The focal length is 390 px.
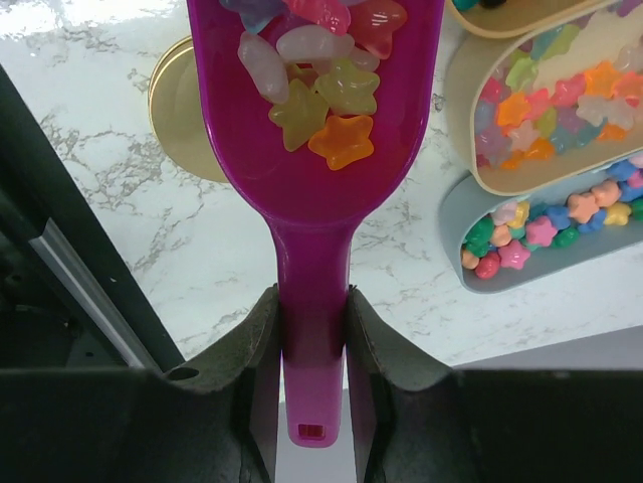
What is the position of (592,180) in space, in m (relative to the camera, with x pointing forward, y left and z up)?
(0.307, -0.215, 0.049)

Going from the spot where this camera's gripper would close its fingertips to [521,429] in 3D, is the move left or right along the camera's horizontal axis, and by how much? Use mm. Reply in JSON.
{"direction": "right", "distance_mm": 18}

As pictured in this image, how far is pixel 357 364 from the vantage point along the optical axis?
93 millimetres

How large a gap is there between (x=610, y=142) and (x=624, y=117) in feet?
0.052

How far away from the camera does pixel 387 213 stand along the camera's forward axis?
0.300m

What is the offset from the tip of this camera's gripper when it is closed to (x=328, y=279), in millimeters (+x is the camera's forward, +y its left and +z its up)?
(-29, -4, 10)

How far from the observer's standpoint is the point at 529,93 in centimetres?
23.6

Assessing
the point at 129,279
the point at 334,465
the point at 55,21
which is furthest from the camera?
the point at 334,465

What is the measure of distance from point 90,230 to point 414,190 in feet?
0.762

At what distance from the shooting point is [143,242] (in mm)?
278

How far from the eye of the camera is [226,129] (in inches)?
4.13

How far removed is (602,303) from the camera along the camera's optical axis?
17.84 inches

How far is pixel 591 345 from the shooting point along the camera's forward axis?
1.859 feet

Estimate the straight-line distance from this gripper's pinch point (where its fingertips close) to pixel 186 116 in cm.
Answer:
12.9

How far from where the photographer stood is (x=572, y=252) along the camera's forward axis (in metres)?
0.317

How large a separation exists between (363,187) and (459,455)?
79 mm

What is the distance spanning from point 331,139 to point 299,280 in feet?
0.140

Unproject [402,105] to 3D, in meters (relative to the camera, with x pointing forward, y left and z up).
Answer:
(0.102, -0.022, 0.036)

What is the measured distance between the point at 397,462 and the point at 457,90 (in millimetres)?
204

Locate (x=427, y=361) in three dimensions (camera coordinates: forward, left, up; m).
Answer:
(0.080, -0.022, -0.024)

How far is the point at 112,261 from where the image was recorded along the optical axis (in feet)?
0.975

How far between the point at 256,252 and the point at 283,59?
215mm

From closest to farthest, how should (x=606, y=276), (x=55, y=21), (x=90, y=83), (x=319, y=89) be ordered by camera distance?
(x=319, y=89) → (x=55, y=21) → (x=90, y=83) → (x=606, y=276)

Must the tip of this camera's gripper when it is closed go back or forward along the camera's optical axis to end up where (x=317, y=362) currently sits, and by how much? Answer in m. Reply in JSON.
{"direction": "back", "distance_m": 0.018}

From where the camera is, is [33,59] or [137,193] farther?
[137,193]

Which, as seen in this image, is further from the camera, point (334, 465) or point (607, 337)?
point (607, 337)
